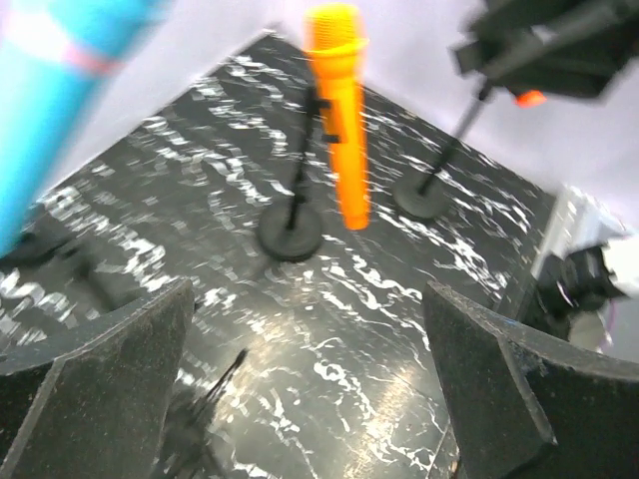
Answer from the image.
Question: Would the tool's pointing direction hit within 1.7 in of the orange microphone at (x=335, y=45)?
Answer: yes

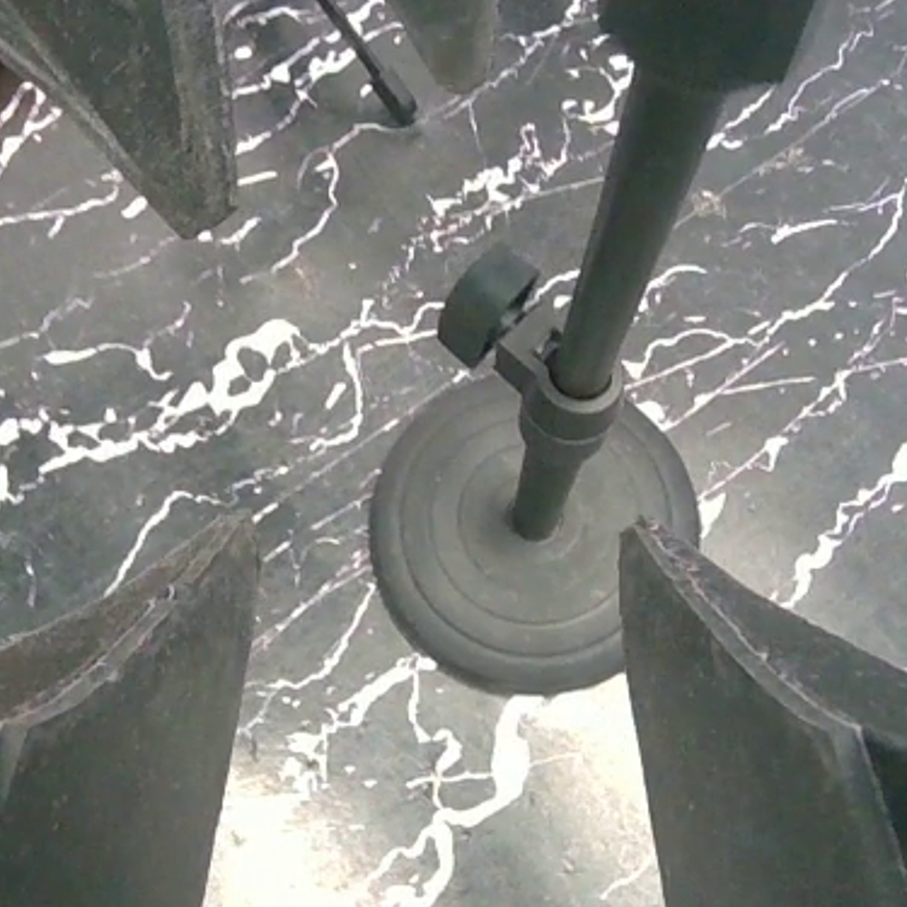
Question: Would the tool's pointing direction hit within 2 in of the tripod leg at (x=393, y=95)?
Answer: no

